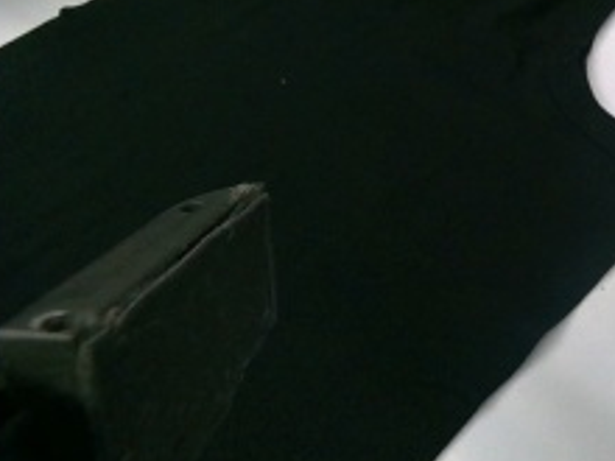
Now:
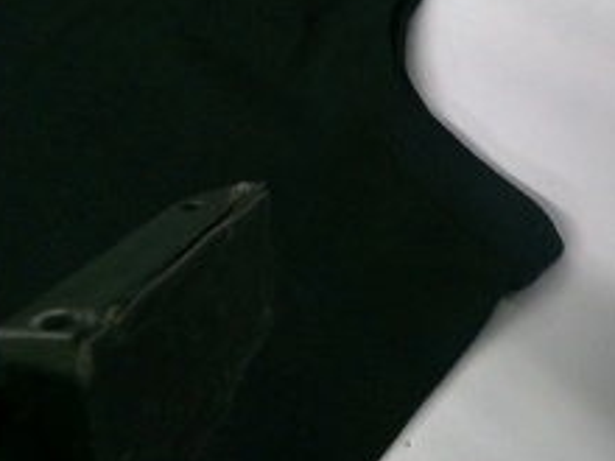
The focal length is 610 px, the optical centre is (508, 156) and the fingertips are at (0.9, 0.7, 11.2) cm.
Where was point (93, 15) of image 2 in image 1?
[359, 42]
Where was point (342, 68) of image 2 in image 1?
[545, 81]
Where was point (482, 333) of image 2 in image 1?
out of view
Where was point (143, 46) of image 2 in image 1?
[398, 62]
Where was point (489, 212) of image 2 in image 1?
out of view
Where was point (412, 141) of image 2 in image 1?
[596, 123]
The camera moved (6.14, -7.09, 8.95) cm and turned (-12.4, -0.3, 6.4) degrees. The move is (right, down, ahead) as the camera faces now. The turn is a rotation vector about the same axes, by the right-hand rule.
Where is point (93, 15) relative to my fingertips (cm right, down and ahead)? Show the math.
Same point in image 1: (359, 42)
Lens distortion: small
With the camera's turn undone = (359, 42) rotated by (12.4, 0.3, -6.4) degrees = (333, -83)
Shift in x = 333 − 93 = 240 px
Pixels from centre = 333 − 508 = -175 px
Depth = (focal length × move right − pixels from centre × move ahead) ÷ shift = (610 × 6.14 − (-175) × 8.95) ÷ 240 = (3745.4 − (-1566.25)) ÷ 240 = 5311.65 ÷ 240 = 22.1 cm
Right of the camera ≈ -15.2 cm
Down from the camera ≈ -5.2 cm
From the fingertips = (right, down, depth) − fingertips = (-15.2, -5.2, 22.1) − (0.9, 0.7, 11.2) = (-16.1, -5.9, 10.9) cm
Is that point where the fingertips would close? no
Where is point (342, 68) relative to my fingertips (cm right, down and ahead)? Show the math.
Same point in image 1: (545, 81)
Lens distortion: small
With the camera's turn undone = (545, 81) rotated by (12.4, 0.3, -6.4) degrees = (534, -63)
Shift in x = 534 − 342 = 192 px
Pixels from centre = 534 − 508 = 26 px
Depth = (focal length × move right − pixels from centre × move ahead) ÷ shift = (610 × 6.14 − 26 × 8.95) ÷ 192 = (3745.4 − 232.7) ÷ 192 = 3512.7 ÷ 192 = 18.3 cm
Right of the camera = (x − centre x) × depth ÷ focal length = (342 − 508) × 18.3 ÷ 610 = -5.0 cm
Down from the camera = (y − centre y) × depth ÷ focal length = (68 − 156) × 18.3 ÷ 610 = -2.6 cm
From the fingertips = (right, down, depth) − fingertips = (-5.0, -2.6, 18.3) − (0.9, 0.7, 11.2) = (-5.9, -3.3, 7.1) cm
Is that point where the fingertips would close? no
